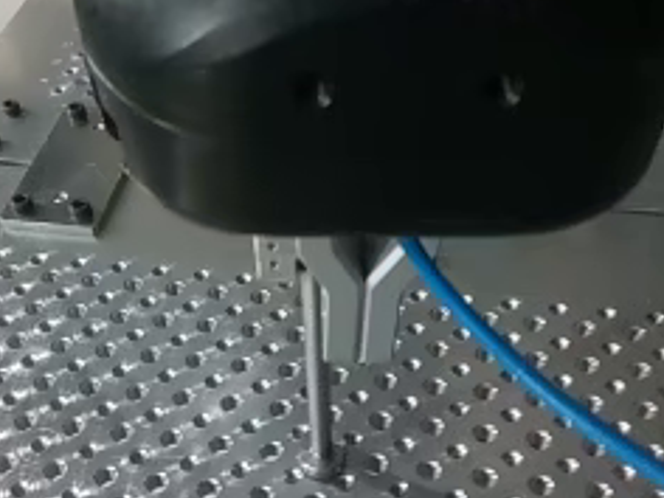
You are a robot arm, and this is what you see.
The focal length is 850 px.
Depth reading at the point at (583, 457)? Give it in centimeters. ~32.0 cm
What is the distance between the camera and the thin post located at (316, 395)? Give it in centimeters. ~29.0 cm
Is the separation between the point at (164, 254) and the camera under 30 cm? no
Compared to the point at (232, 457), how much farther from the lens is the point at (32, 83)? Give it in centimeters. ~19.2 cm
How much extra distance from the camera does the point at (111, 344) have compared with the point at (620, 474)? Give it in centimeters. ~5.0 cm
